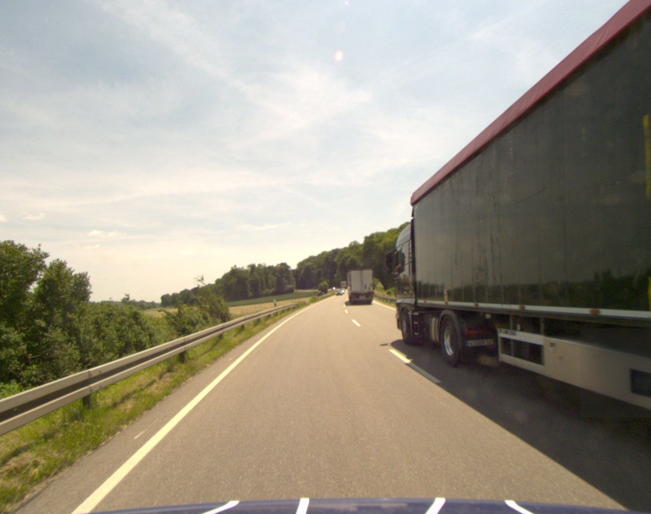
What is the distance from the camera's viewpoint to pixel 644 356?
3.90 m

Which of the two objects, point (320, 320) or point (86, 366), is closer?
point (86, 366)

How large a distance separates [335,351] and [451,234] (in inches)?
198

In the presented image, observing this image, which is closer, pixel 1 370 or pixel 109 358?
pixel 1 370

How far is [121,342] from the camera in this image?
15811 mm

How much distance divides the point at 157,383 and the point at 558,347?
22.8 ft

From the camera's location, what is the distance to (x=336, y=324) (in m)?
20.4

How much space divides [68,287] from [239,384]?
8792mm

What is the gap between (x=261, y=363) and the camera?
9509 millimetres

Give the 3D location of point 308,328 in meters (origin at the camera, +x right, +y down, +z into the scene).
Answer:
(-0.86, 3.44, 18.91)

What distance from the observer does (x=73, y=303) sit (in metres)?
13.1

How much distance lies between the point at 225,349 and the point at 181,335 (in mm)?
12849

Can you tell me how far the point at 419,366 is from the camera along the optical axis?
8.84 metres

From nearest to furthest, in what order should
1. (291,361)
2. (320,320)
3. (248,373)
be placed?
(248,373) → (291,361) → (320,320)

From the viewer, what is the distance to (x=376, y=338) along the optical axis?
13.9 metres

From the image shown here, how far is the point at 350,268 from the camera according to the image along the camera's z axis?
142 ft

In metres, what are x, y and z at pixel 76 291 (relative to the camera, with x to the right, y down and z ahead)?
(-8.67, 1.22, 13.42)

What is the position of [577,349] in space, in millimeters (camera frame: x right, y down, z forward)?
(2959, 1102, 4791)

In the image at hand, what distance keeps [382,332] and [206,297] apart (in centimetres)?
1609

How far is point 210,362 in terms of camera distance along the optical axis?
9.51 m

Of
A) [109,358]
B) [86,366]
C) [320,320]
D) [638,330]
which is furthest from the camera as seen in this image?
[320,320]

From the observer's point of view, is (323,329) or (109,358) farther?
(323,329)

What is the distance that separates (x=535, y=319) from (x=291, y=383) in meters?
4.24
